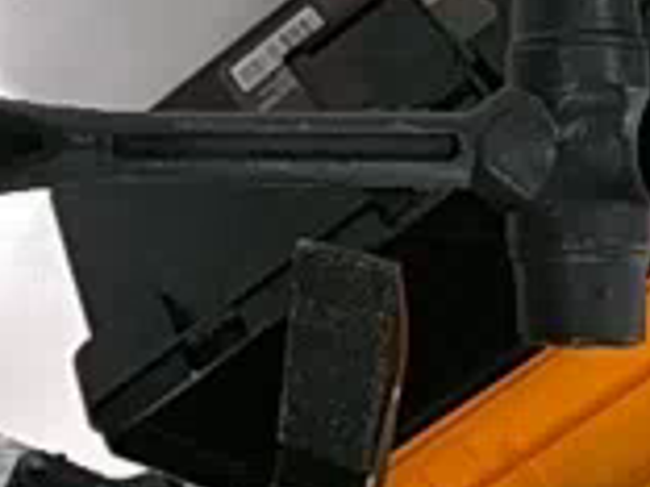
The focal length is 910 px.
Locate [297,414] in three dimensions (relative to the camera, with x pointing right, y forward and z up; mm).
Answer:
(-8, 246, -45)

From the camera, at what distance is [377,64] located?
0.36 metres

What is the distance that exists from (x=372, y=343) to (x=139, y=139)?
84mm

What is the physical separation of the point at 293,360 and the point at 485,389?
0.26 metres

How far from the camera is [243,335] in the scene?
35.2 centimetres

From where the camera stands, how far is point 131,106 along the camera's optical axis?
0.43 meters

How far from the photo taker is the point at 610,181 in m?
0.17

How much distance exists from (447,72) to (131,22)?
0.14m

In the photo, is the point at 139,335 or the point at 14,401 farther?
the point at 14,401

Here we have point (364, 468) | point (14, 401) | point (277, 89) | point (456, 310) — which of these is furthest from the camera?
point (14, 401)

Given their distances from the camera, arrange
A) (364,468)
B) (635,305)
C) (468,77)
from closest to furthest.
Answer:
(635,305), (364,468), (468,77)

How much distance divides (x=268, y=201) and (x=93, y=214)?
0.10 metres

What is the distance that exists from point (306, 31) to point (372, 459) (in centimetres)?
22.2

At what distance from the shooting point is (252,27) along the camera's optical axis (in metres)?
0.43

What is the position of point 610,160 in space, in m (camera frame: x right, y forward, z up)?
(0.051, 0.172, 0.016)

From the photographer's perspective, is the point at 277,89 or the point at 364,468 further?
the point at 277,89

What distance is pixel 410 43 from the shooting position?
363mm

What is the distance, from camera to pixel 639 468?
490 mm

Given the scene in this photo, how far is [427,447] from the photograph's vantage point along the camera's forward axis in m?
0.52

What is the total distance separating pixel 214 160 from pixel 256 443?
0.955ft

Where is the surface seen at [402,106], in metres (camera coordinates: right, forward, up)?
(0.029, 0.351, 0.054)

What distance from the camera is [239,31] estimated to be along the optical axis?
0.43 metres

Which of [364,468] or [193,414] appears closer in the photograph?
[364,468]
